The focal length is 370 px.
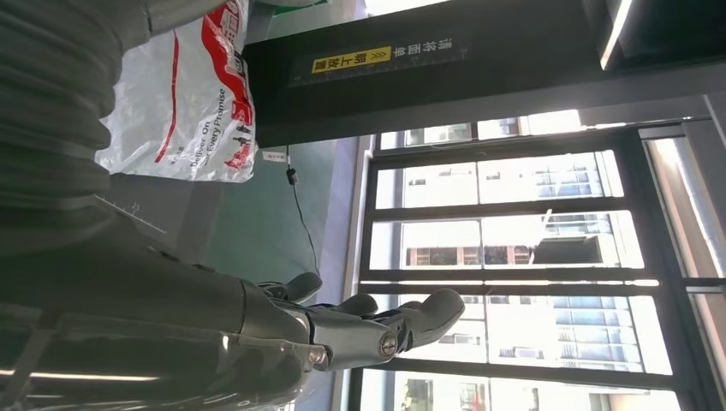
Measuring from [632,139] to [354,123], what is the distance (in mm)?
2543

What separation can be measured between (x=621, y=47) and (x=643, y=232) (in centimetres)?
224.0

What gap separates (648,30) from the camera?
27.4 cm

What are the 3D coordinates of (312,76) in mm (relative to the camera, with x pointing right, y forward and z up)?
(-48, 363, 132)

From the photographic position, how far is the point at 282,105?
359 millimetres

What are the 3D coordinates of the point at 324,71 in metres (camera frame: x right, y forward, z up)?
(-0.036, 0.360, 0.136)

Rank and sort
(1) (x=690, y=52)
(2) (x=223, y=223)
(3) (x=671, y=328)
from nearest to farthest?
(1) (x=690, y=52)
(2) (x=223, y=223)
(3) (x=671, y=328)

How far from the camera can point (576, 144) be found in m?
2.369

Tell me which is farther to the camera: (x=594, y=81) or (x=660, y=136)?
(x=660, y=136)

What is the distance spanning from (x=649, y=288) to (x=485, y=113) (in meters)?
2.199

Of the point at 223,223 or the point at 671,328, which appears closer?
the point at 223,223

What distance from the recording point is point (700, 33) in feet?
0.857

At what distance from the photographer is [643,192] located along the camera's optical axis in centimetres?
209.7

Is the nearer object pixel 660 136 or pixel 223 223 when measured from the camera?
pixel 223 223

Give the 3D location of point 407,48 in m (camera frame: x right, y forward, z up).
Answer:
(0.042, 0.340, 0.150)

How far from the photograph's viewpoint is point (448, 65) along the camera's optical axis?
12.53 inches

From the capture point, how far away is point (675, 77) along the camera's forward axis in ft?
0.875

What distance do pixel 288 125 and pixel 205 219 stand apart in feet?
0.398

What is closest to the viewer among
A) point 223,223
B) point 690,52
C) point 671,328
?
point 690,52

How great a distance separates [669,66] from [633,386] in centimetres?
211.9

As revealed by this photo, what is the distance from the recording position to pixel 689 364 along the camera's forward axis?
1.730 meters

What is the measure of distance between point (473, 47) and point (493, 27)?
0.026 metres

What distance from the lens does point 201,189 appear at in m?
0.352
